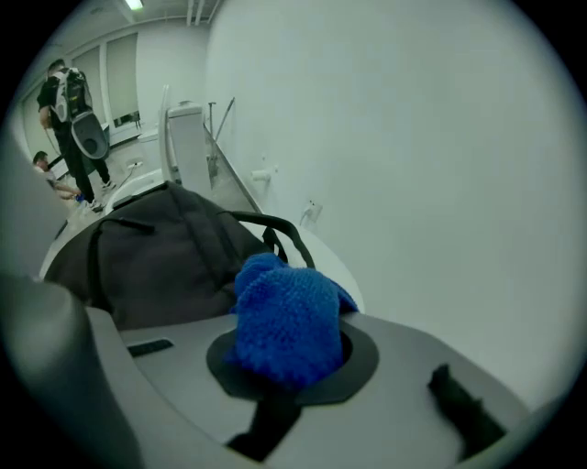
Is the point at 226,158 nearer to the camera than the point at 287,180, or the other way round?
the point at 287,180

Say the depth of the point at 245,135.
78 centimetres

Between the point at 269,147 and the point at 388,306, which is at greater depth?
the point at 269,147

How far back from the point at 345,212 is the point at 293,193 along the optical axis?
18 centimetres

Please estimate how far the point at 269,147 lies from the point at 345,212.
51 centimetres

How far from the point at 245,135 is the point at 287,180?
57 centimetres

